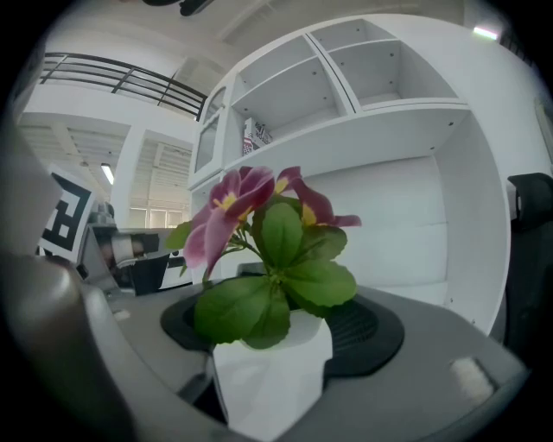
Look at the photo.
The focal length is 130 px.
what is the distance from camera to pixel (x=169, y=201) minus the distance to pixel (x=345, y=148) approximately 267.7 cm
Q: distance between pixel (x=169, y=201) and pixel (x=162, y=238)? approximately 407.7 cm
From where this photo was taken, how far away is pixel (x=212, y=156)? approximately 45.0 cm
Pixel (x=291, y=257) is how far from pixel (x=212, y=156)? approximately 53.5 cm
